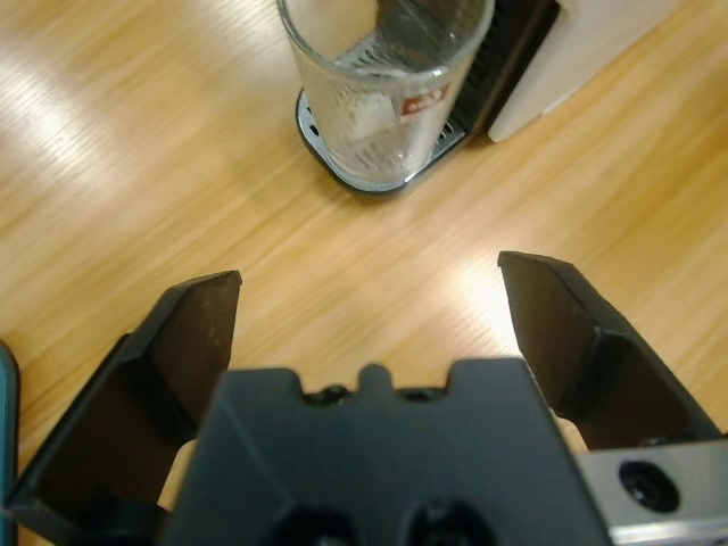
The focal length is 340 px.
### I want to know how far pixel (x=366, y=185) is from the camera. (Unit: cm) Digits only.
18.9

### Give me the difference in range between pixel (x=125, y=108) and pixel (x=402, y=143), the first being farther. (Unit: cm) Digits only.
6.6

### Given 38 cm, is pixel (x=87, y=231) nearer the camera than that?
Yep

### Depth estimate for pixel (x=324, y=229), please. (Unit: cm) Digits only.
21.2

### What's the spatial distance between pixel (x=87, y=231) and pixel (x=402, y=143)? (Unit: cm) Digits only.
20.0

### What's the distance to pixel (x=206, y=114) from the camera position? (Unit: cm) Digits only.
21.7

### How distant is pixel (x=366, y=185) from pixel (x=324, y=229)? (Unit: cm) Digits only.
4.0

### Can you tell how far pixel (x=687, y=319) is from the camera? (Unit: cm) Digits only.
21.2

